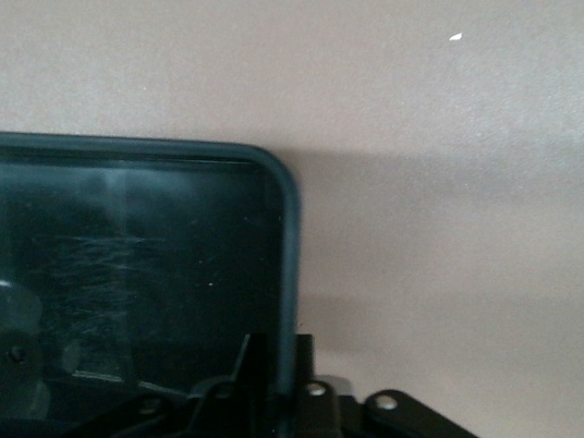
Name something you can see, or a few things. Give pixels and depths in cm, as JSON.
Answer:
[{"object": "wall", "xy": [288, 257], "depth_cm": 16.9}]

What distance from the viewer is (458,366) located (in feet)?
0.677

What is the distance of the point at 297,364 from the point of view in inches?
5.43

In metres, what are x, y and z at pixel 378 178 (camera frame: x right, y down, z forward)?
(0.040, -0.019, 0.194)

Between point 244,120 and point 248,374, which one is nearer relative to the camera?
point 248,374

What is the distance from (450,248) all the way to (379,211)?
38mm

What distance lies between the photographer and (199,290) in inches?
7.93

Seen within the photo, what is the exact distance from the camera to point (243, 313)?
0.201m

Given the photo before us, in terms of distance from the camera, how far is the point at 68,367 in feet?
0.711

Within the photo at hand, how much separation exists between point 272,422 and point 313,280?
0.262ft

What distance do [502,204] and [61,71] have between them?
0.216 meters

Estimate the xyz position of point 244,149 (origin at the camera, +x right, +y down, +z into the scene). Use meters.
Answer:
(-0.021, -0.031, 0.188)

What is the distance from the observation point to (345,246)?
0.661 feet

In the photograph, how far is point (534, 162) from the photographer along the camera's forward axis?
184mm

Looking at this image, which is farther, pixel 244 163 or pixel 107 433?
pixel 244 163

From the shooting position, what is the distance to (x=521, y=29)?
0.175 metres

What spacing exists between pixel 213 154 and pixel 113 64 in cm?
6.6
